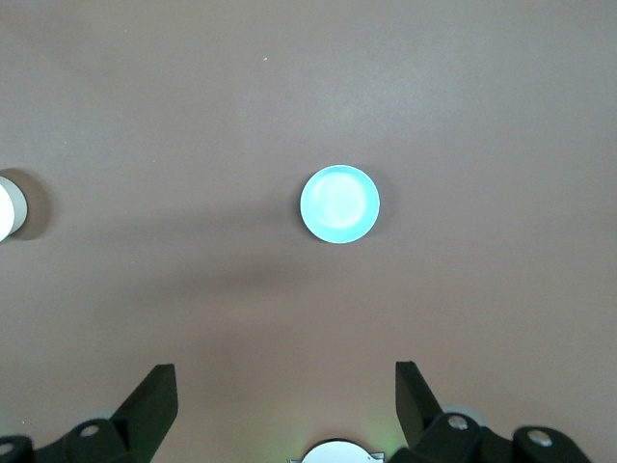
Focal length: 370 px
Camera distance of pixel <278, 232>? 62.0 centimetres.
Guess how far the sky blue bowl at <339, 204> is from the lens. 60.0 centimetres.
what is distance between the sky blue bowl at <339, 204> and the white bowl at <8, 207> 50.8 centimetres.
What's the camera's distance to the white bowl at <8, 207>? 56.1 centimetres.
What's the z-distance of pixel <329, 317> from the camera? 65.2 centimetres.
